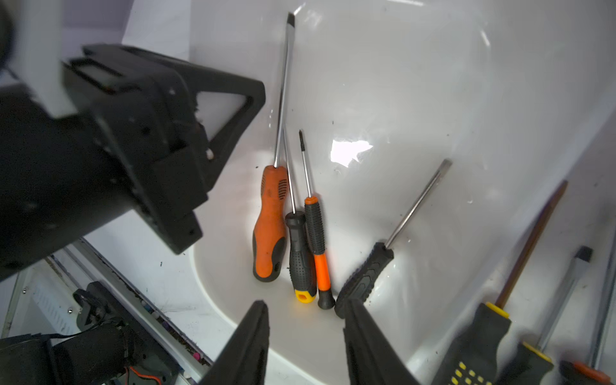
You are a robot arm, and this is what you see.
Between the black-handled screwdriver located at (365,276) and the orange-handled screwdriver located at (269,227), which would max() with key set to pixel x return, the orange-handled screwdriver located at (269,227) or the black-handled screwdriver located at (365,276)?
[1] the orange-handled screwdriver
[2] the black-handled screwdriver
=> 2
Would sliding the black-handled screwdriver located at (365,276) a little leftward in the image bring it nearer to the orange-handled screwdriver located at (269,227)?
[1] yes
[2] no
=> 1
